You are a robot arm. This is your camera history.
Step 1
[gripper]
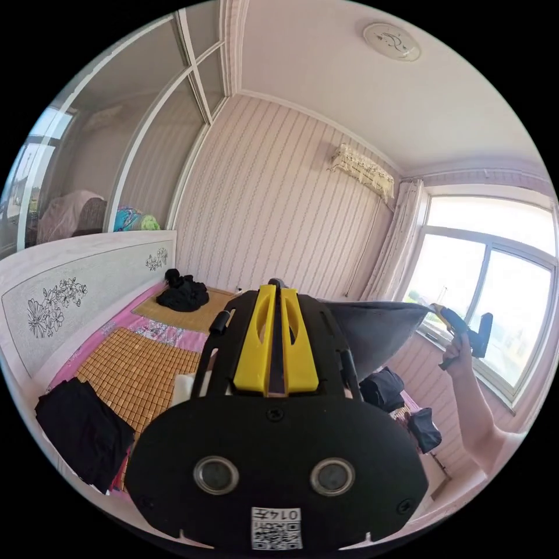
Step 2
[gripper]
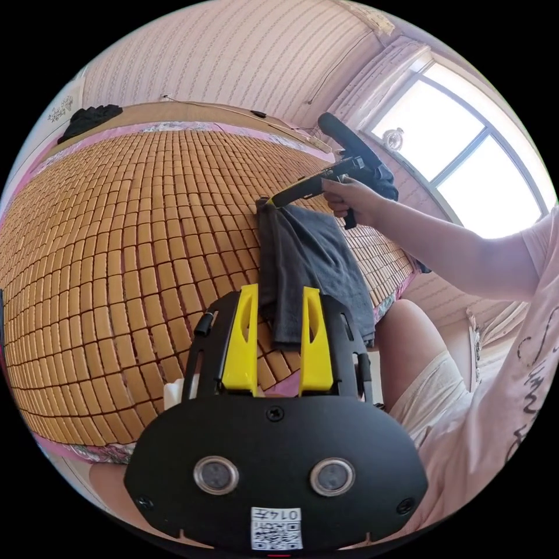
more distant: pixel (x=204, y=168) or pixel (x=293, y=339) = pixel (x=204, y=168)
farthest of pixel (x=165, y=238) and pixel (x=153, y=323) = pixel (x=165, y=238)
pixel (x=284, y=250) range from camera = 0.28 m
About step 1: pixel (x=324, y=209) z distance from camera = 1.76 m
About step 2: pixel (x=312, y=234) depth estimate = 0.36 m
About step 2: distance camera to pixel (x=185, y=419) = 0.04 m
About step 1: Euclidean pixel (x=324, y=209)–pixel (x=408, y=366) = 2.19 m
